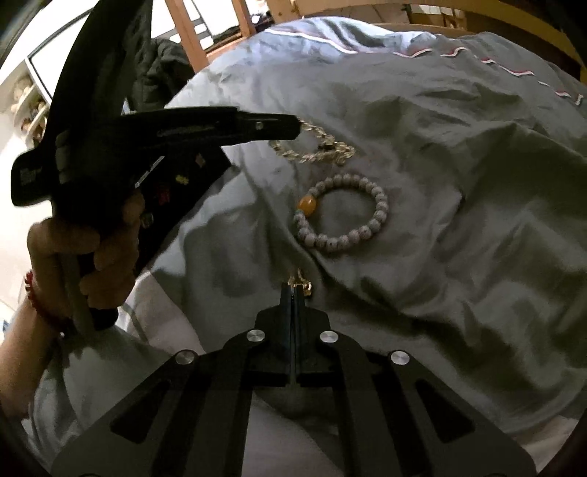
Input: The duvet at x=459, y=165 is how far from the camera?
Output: 11.9 cm.
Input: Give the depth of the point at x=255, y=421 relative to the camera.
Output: 8.1 cm.
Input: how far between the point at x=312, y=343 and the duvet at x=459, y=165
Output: 14.4 cm.
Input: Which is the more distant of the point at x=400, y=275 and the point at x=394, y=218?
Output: The point at x=394, y=218.
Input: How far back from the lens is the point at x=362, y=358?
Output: 6.6 cm.
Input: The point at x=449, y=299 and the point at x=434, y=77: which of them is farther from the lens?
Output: The point at x=434, y=77.
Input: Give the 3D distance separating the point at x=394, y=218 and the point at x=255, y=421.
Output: 14.0 cm.
